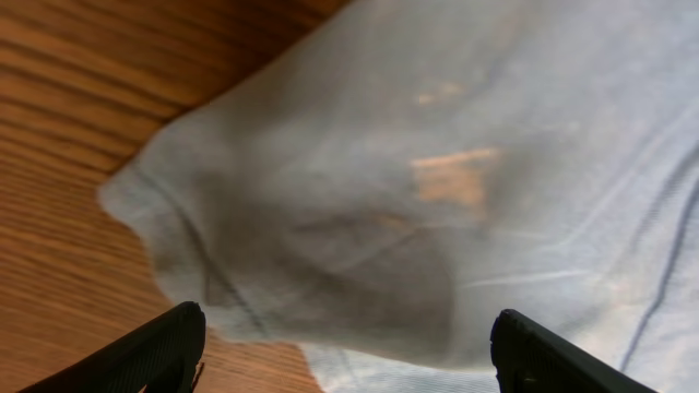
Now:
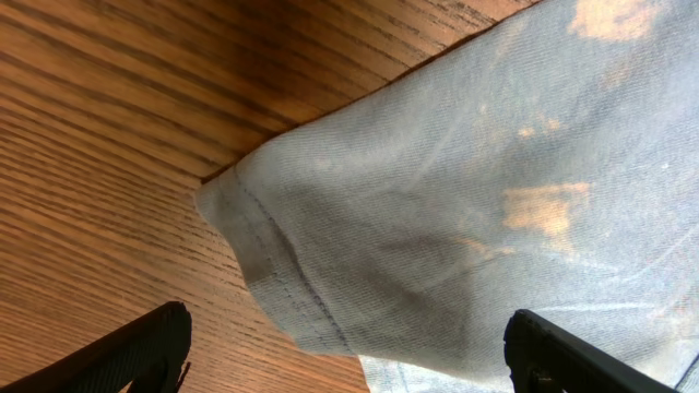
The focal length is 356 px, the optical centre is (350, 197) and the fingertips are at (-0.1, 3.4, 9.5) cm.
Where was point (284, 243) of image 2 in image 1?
[193, 232]
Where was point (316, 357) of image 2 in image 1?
[255, 347]
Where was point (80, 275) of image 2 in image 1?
[7, 280]
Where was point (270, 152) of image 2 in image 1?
[166, 139]
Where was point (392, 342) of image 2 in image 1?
[310, 325]
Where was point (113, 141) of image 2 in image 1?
[14, 141]
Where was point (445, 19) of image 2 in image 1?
out of view
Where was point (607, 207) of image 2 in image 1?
[522, 173]
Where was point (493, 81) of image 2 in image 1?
[377, 47]
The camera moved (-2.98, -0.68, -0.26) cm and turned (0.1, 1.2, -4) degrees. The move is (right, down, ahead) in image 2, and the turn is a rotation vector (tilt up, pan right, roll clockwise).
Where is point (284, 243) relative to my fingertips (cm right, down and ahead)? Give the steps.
Match in image 1: (193, 232)
Lens distortion: small
Corrected for the turn = (193, 232) rotated by (-0.1, -1.2, 4) degrees = (182, 222)
Disparity in x = 182 - 284 = -102 px
Pixels from centre = 182 - 350 = -168 px
Depth = (focal length · move right - pixels from centre · move ahead) / disparity = (356 · (-2.98) - (-168) · (-0.26)) / (-102) = (-1060.88 - 43.68) / (-102) = -1104.56 / (-102) = 10.8 cm
Right of the camera = (x - centre x) · depth / focal length = (284 - 350) · 10.8 / 356 = -2.0 cm
Down from the camera = (y - centre y) · depth / focal length = (243 - 197) · 10.8 / 356 = 1.4 cm
From the fingertips = (right, down, depth) - fingertips = (-2.0, 1.4, 10.8) - (-0.1, 3.4, 9.5) = (-1.9, -2.0, 1.3) cm
Would the fingertips close on that exact spot? no
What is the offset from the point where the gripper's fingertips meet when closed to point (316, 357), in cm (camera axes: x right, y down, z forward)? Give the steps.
Match in image 1: (255, 347)
Lens distortion: small
Corrected for the turn = (255, 347) rotated by (-0.1, -1.2, 4) degrees = (237, 341)
Disparity in x = 237 - 316 = -79 px
Pixels from centre = 237 - 350 = -113 px
Depth = (focal length · move right - pixels from centre · move ahead) / disparity = (356 · (-2.98) - (-113) · (-0.26)) / (-79) = (-1060.88 - 29.38) / (-79) = -1090.26 / (-79) = 13.8 cm
Right of the camera = (x - centre x) · depth / focal length = (316 - 350) · 13.8 / 356 = -1.3 cm
Down from the camera = (y - centre y) · depth / focal length = (357 - 197) · 13.8 / 356 = 6.2 cm
From the fingertips = (right, down, depth) - fingertips = (-1.3, 6.2, 13.8) - (-0.1, 3.4, 9.5) = (-1.2, 2.8, 4.3) cm
Would the fingertips close on that exact spot? no
